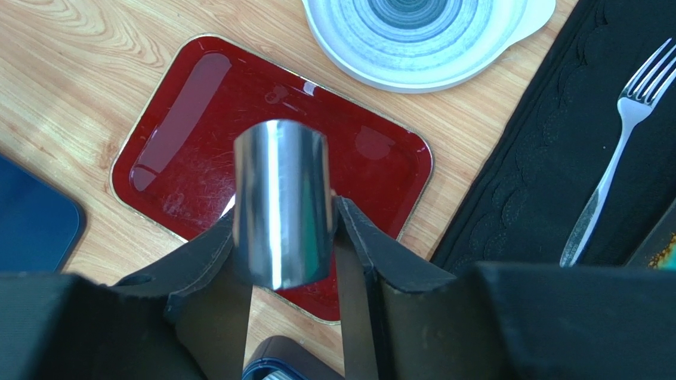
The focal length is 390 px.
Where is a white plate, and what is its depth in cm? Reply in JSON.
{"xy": [419, 14], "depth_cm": 33.1}
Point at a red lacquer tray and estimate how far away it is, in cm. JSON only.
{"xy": [225, 89], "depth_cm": 34.5}
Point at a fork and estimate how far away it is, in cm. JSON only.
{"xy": [650, 82], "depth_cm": 30.4}
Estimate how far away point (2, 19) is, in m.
0.38
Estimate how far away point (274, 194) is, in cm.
10.9
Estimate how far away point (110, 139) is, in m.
0.35
